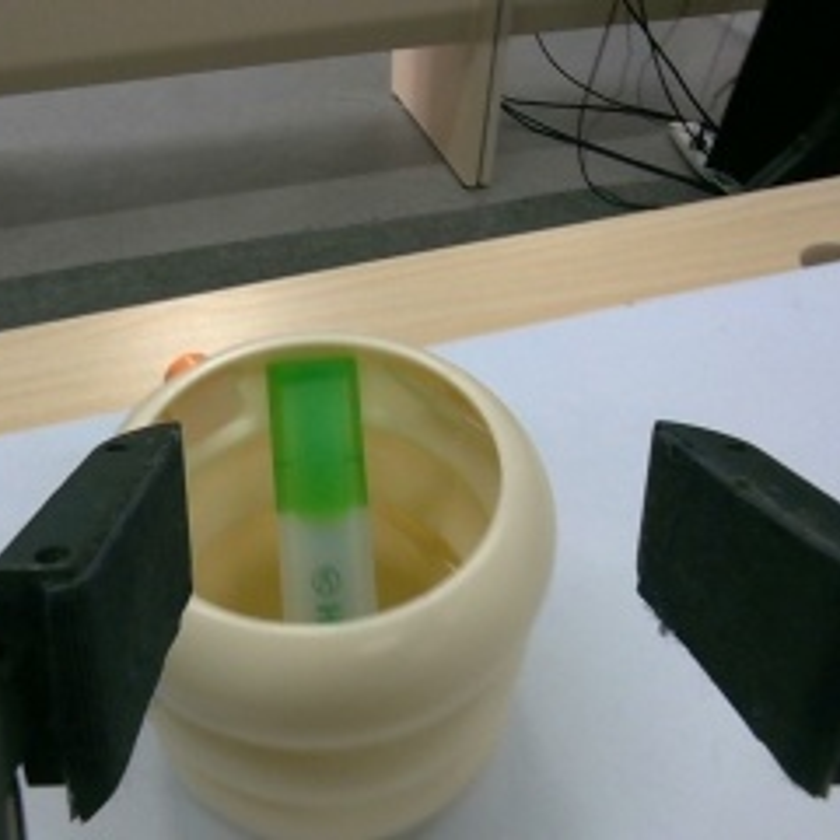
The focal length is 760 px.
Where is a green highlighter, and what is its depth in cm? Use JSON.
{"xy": [330, 593], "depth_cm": 19.0}
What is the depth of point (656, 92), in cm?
190.5
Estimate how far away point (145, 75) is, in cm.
141.5
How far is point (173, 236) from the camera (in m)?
1.620
